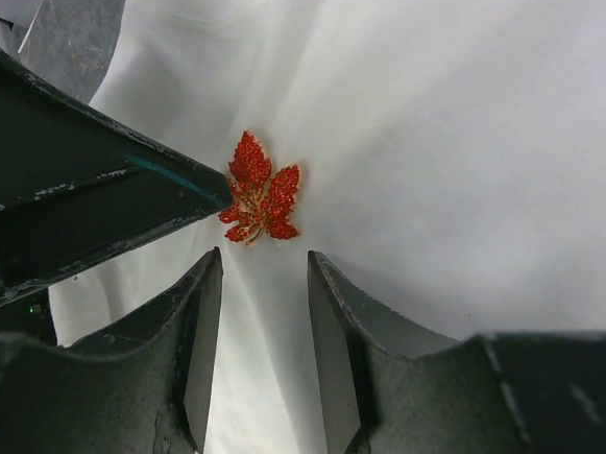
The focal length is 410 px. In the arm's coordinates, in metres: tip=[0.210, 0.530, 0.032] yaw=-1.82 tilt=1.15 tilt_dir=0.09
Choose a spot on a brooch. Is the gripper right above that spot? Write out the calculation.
Brooch: at (260, 204)
Spot straight below the gripper: (282, 262)
Offset right in the image ≈ -0.010 m
Offset up in the image ≈ 0.024 m
Image right, in the arm's axes = (cos(yaw), sin(yaw)) = (cos(-1.82), sin(-1.82)) = (-0.247, -0.969)
Image up, in the arm's axes = (-sin(yaw), cos(yaw)) = (0.969, -0.247)
Move = offset right × image right + offset up × image up = -0.010 × (-0.247, -0.969) + 0.024 × (0.969, -0.247) = (0.026, 0.004) m
Goal = tip + move = (0.210, 0.530) + (0.026, 0.004) = (0.236, 0.534) m
Distance to move = √(0.026² + 0.004²) = 0.026 m
Lined up (within 0.02 m)? 0.026 ≥ 0.02, so no
